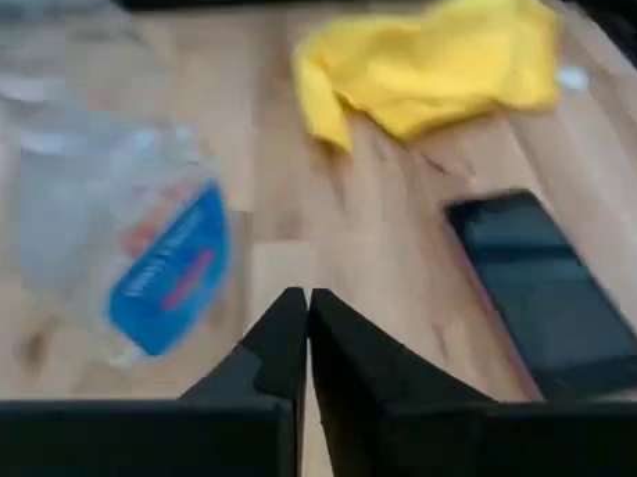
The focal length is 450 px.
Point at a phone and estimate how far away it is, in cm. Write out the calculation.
Location: (578, 350)
Endpoints: (472, 200), (605, 393)
Apparent size = √((605 - 472)² + (393 - 200)²) = 234 px
Physical size ≈ 14.8 cm
Depth = focal length · physical size / apparent size = 450 · 14.8 / 234 = 28.5 cm
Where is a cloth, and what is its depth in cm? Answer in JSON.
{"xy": [423, 70], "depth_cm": 41.5}
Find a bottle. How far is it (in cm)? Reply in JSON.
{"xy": [118, 221], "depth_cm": 19.8}
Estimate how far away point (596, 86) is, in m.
0.416
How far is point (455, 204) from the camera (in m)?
0.338
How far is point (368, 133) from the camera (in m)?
0.400
